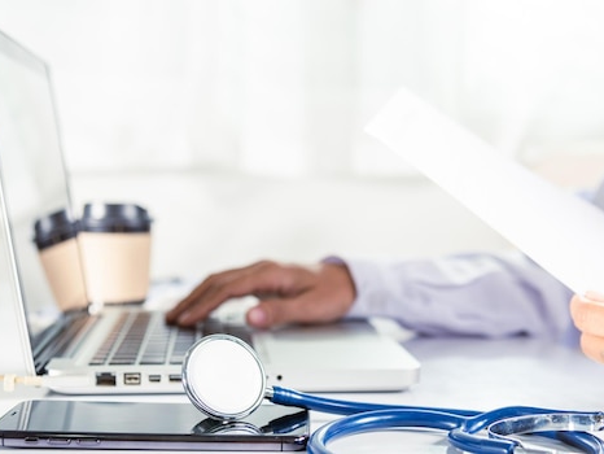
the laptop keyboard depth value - 1014 millimeters.
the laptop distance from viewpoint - 1083 millimeters.
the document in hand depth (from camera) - 905 millimeters.
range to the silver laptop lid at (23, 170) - 1090 millimeters.
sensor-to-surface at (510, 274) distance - 1182 millimeters.
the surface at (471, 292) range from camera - 1156 millimeters.
